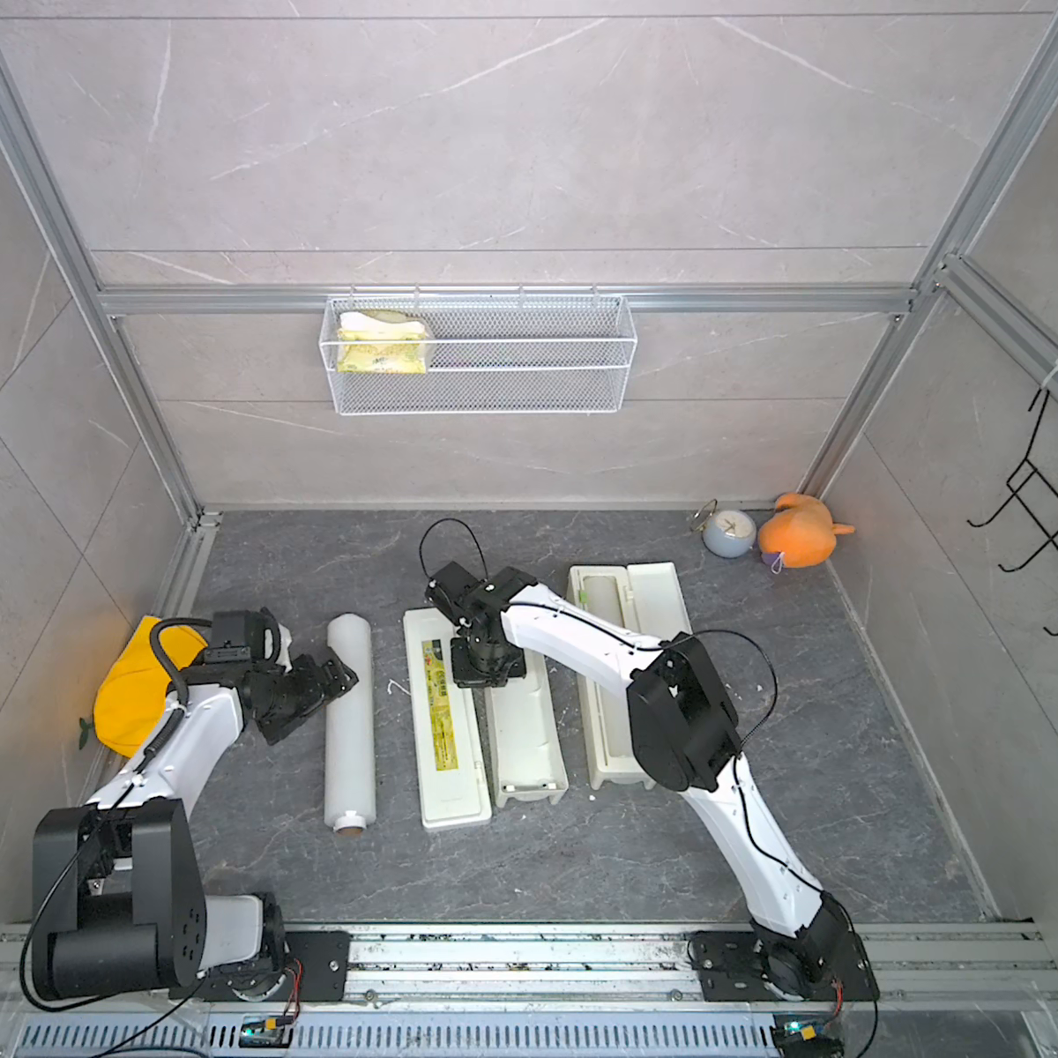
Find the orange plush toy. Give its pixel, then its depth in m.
(801, 528), 1.093 m
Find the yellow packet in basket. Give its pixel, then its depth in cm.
(368, 341), 88.5 cm
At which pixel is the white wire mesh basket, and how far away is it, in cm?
(417, 353), 88.4 cm
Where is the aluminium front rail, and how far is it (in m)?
(395, 967), 0.763 m
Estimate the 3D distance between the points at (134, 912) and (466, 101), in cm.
86.3
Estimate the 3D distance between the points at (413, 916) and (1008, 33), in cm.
123.3
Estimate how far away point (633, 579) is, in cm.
102.9
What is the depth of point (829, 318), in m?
0.974
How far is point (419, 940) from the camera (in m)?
0.783
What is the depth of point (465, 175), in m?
0.820
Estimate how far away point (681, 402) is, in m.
1.087
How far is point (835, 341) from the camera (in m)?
1.004
